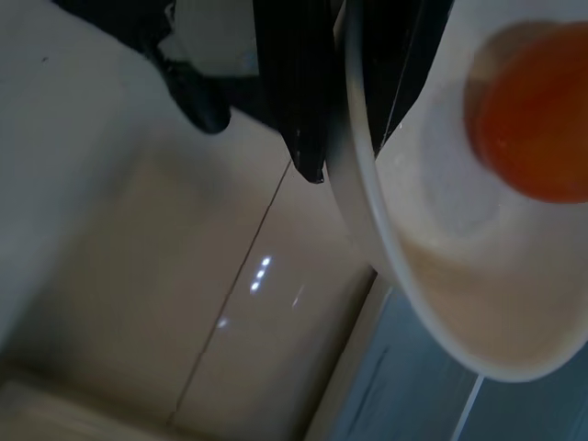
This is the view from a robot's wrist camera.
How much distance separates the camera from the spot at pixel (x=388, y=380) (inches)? 24.5in, roughly.
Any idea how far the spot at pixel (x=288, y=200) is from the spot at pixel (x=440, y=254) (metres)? roughly 0.565m
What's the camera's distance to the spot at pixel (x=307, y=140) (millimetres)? Close to 77mm.
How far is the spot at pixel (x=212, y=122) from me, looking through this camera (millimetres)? It's roughly 617mm from the lens.
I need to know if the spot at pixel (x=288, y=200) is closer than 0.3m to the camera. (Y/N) N
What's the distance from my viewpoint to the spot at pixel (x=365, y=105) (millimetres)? Roughly 69mm.
